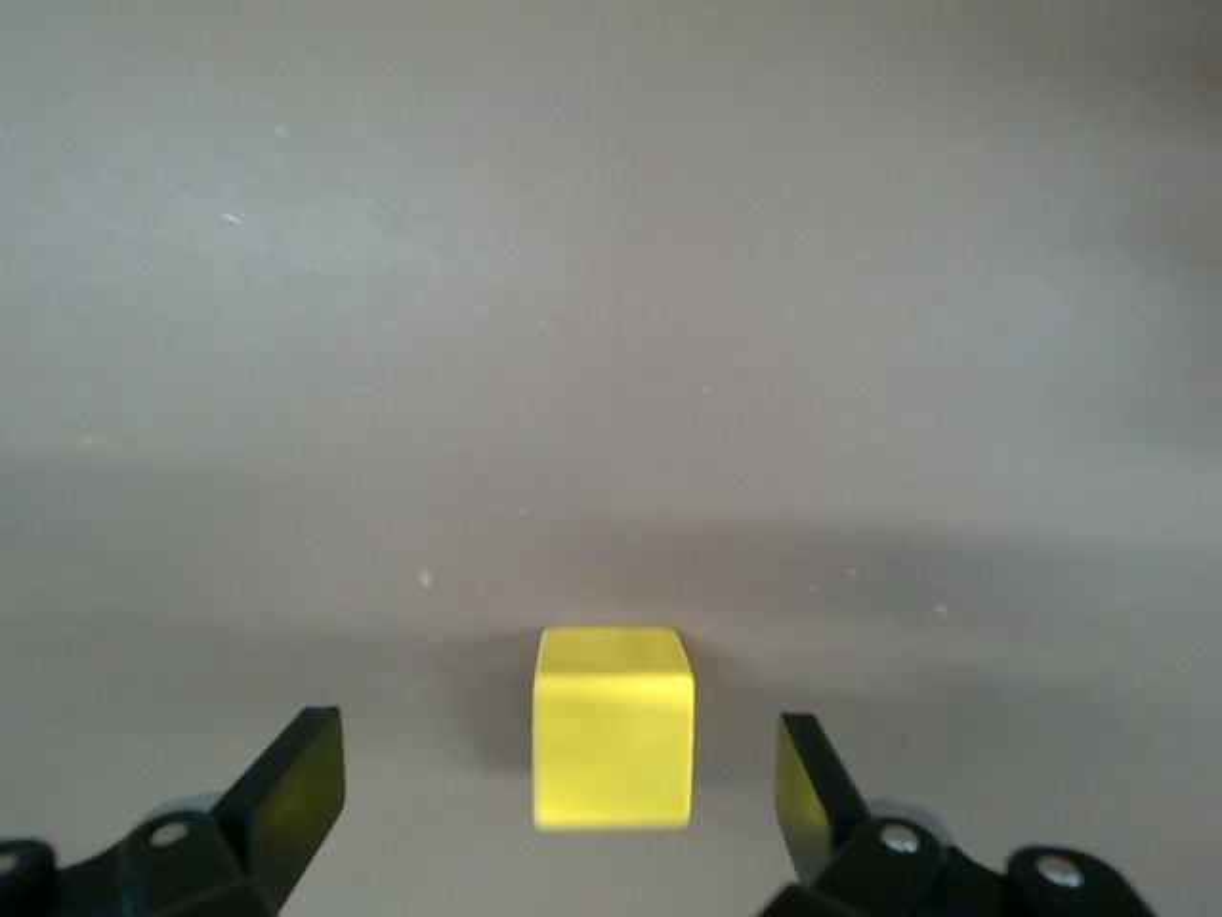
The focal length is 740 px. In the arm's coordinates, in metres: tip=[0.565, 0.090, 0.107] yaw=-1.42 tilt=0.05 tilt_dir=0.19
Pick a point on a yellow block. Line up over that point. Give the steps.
Yellow block: at (613, 686)
Spot straight below the gripper: (584, 603)
Error right in the picture ≈ 0.010 m
Error up in the picture ≈ -0.014 m
Picture right, in the arm's axes = (cos(yaw), sin(yaw)) = (cos(-1.42), sin(-1.42)) = (0.150, -0.989)
Picture up, in the arm's axes = (-sin(yaw), cos(yaw)) = (0.989, 0.150)
Move = error right * picture right + error up * picture up = 0.010 * (0.150, -0.989) + (-0.014) * (0.989, 0.150) = (-0.012, -0.012) m
Target = tip + move = (0.565, 0.090) + (-0.012, -0.012) = (0.553, 0.078) m
Length of the move = sqrt((-0.012)^2 + (-0.012)^2) = 0.017 m
Already lined up (within 0.02 m)? 0.017 < 0.02, so yes
